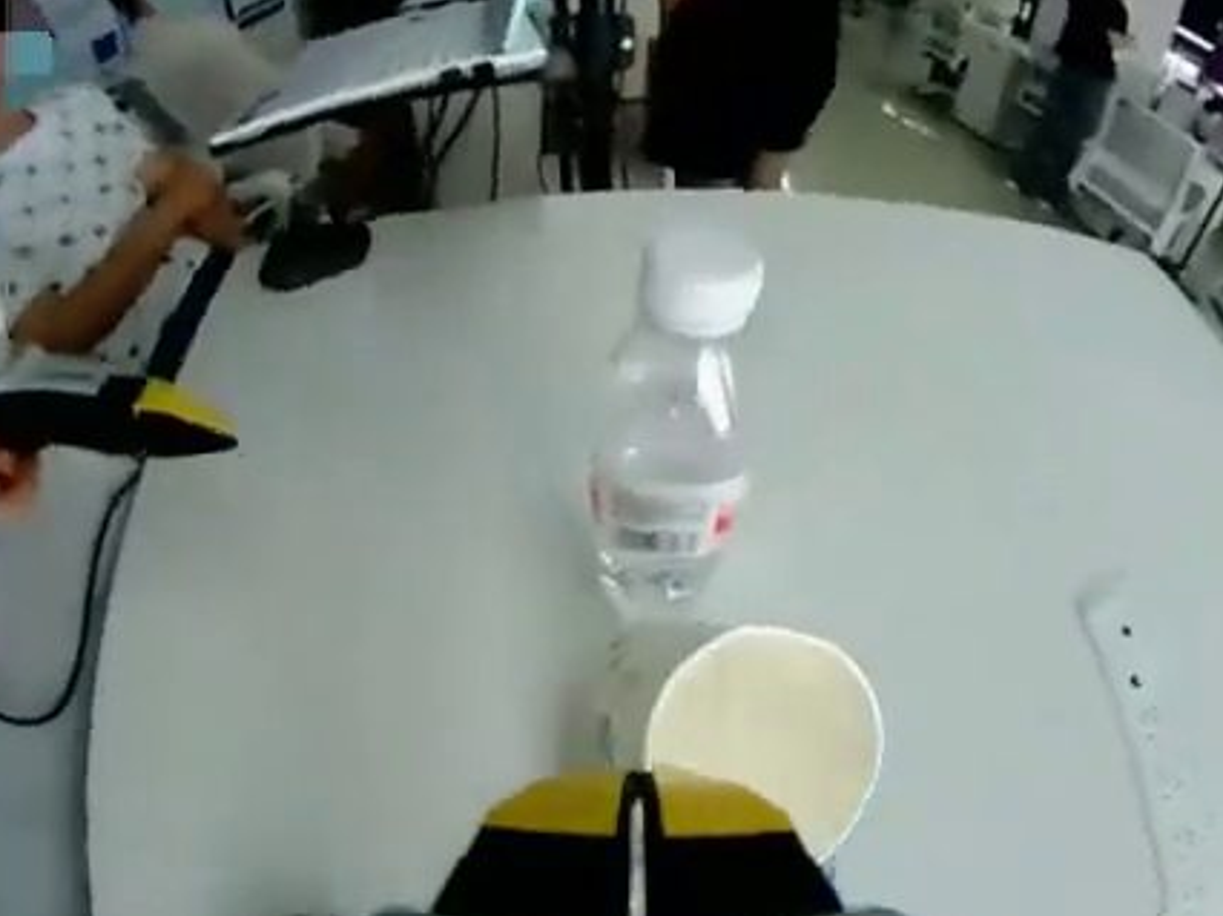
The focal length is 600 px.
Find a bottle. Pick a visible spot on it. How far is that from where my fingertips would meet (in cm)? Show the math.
Where the fingertips would meet: at (681, 752), depth ≈ 12.8 cm
Bottle: at (667, 463), depth ≈ 18.0 cm
Forward = object depth − fingertip depth = 18.0 − 12.8 = 5.2 cm
Right of the fingertips ≈ -0.1 cm
Down from the fingertips ≈ -6.8 cm
Distance = √(forward² + right² + down²) = √(5.2² + (-0.1)² + (-6.8)²) = 8.6 cm
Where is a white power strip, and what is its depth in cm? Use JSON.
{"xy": [1106, 601], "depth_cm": 29.1}
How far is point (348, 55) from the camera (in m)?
0.401
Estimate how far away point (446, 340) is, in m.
0.375
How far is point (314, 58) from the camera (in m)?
0.420
